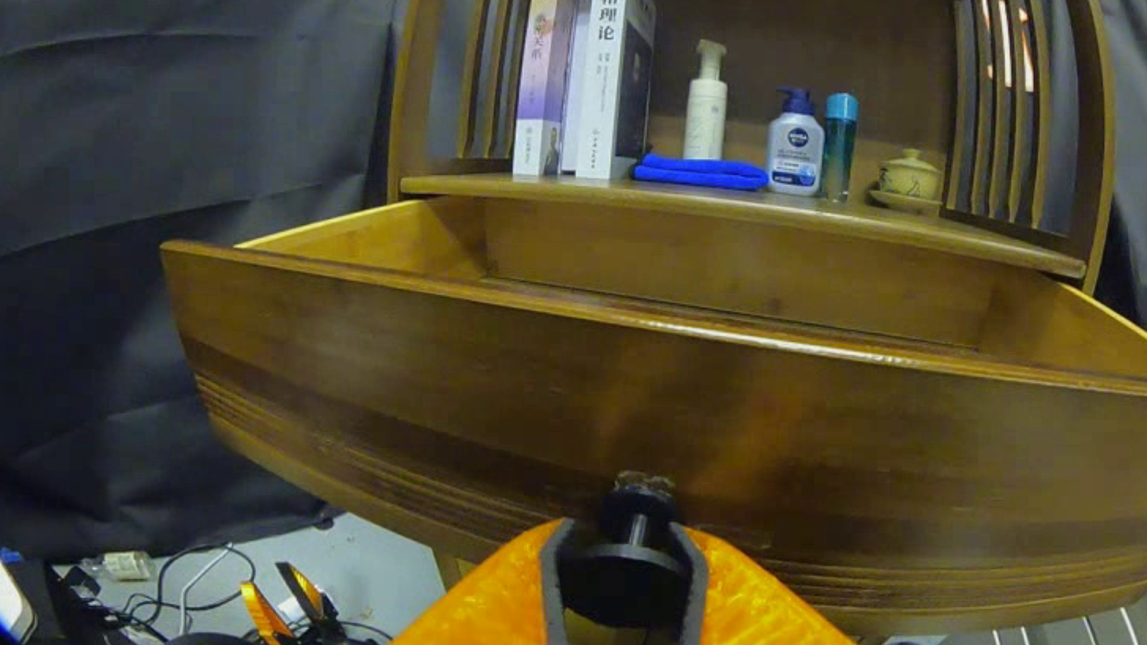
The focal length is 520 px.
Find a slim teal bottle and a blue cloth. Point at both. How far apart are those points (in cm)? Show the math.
Slim teal bottle: pixel (838, 130), depth ≈ 50.3 cm
Blue cloth: pixel (712, 174), depth ≈ 49.5 cm
Offset in the image plane ≈ 16.4 cm
Depth offset = 50.3 - 49.5 = 0.8 cm
Total distance = √(offset in the image plane² + depth offset²) = √(16.4² + 0.8²) = 16.4 cm
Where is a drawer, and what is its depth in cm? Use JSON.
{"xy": [950, 445], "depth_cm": 13.5}
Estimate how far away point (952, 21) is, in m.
0.48
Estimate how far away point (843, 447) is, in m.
0.14
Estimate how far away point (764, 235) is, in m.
0.43
